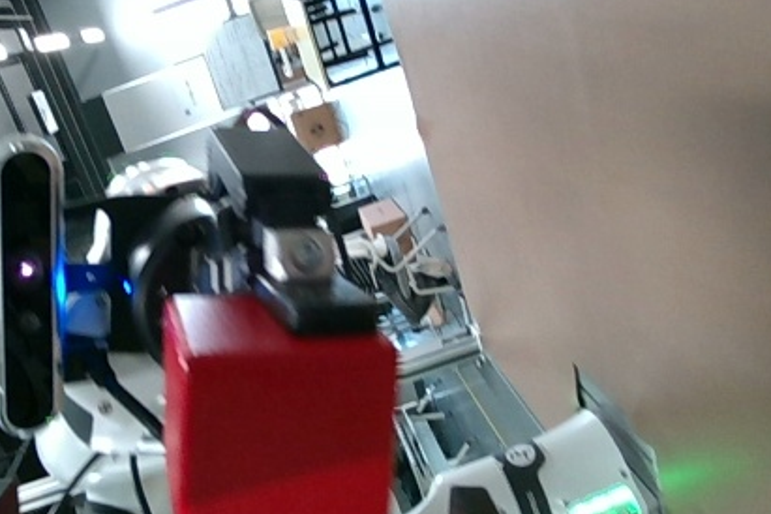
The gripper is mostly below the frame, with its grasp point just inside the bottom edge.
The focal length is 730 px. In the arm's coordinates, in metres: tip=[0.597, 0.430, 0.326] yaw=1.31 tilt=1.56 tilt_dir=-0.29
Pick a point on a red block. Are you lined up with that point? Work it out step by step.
Red block: pixel (278, 421)
Spot straight below the gripper: right of the image
Offset right in the image ≈ -0.019 m
Offset up in the image ≈ 0.014 m
Image right, in the arm's axes = (cos(yaw), sin(yaw)) = (cos(1.31), sin(1.31)) = (0.258, 0.966)
Image up, in the arm's axes = (-sin(yaw), cos(yaw)) = (-0.966, 0.258)
Move = offset right × image right + offset up × image up = -0.019 × (0.258, 0.966) + 0.014 × (-0.966, 0.258) = (-0.018, -0.015) m
Goal = tip + move = (0.597, 0.430) + (-0.018, -0.015) = (0.579, 0.415) m
Distance to move = √((-0.018)² + (-0.015)²) = 0.023 m
Lined up (within 0.02 m)? 0.023 ≥ 0.02, so no
